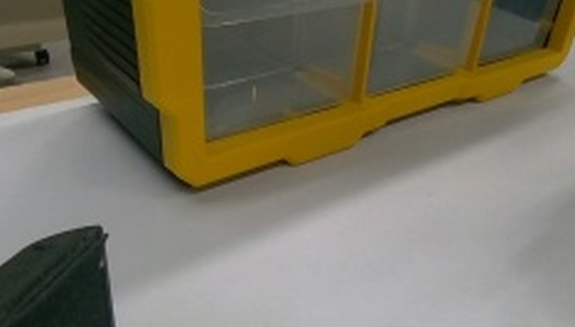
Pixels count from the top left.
the point at column 190, row 43 or the point at column 156, row 323 farther away: the point at column 190, row 43
the point at column 534, row 205 or the point at column 347, row 286 farther away: the point at column 534, row 205
distance the point at column 534, row 205 to the point at column 55, row 224: 26.1 cm
Euclidean the point at column 234, row 229–the point at column 347, row 286: 6.7 cm
range the point at column 156, row 323 to the point at column 190, row 43: 12.4 cm
camera depth of the point at column 234, row 229: 27.0 cm
measured depth of the point at column 55, row 224: 26.7 cm
